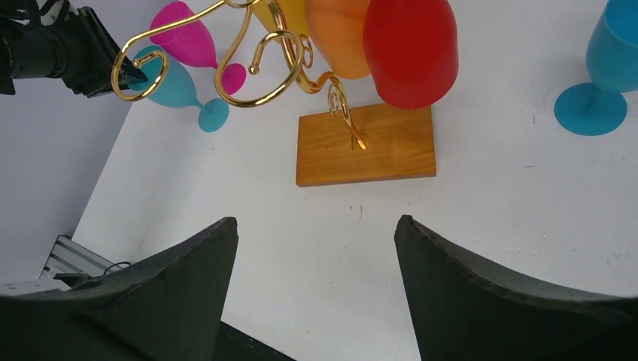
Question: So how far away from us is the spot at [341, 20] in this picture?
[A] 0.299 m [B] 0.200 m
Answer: A

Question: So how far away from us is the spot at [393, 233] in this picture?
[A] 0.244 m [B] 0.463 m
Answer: B

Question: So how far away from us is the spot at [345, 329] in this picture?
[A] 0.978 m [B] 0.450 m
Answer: B

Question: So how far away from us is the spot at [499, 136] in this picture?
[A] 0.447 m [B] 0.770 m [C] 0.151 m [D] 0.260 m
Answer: A

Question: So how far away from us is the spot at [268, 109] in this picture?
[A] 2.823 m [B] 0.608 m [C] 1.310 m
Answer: B

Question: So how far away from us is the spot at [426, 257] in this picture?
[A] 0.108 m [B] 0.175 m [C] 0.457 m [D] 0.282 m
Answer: A

